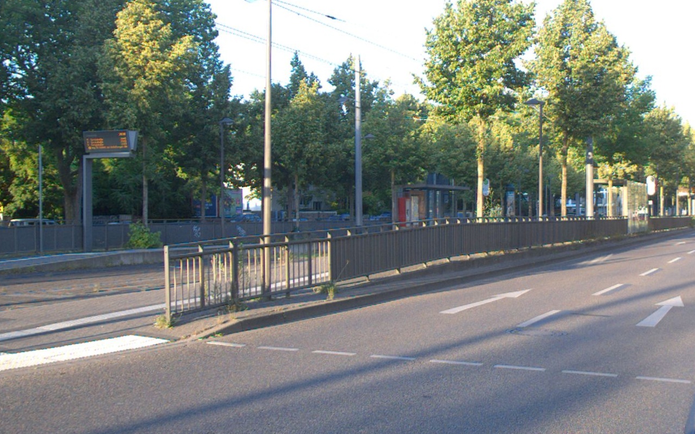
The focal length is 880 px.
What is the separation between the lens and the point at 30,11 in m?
43.9

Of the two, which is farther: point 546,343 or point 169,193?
point 169,193

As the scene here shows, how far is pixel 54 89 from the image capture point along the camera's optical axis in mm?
40659

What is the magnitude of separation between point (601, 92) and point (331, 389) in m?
26.3

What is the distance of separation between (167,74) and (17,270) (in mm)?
9568

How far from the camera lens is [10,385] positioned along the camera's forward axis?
8.04 metres

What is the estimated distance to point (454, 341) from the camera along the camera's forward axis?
10519 millimetres

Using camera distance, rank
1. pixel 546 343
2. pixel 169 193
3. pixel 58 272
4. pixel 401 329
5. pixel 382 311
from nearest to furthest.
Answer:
pixel 546 343 → pixel 401 329 → pixel 382 311 → pixel 58 272 → pixel 169 193

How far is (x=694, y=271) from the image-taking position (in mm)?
22995

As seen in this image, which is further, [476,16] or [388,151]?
[388,151]

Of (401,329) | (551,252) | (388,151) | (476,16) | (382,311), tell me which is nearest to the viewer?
(401,329)

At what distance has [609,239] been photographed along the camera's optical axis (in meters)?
37.3

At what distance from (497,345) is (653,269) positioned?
50.5 feet

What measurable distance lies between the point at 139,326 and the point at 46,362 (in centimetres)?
221

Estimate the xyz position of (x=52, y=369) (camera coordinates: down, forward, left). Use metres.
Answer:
(1.42, 8.84, 2.88)

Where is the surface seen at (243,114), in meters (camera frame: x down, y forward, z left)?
(-6.78, 61.38, 7.22)

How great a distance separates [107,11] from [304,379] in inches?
1510

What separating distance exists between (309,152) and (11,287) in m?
19.7

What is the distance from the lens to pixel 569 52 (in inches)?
1280

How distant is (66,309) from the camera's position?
13.0 meters

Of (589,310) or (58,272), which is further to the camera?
(58,272)

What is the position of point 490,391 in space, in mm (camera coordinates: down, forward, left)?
(1425, 7484, -1227)

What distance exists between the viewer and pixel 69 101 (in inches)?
1619
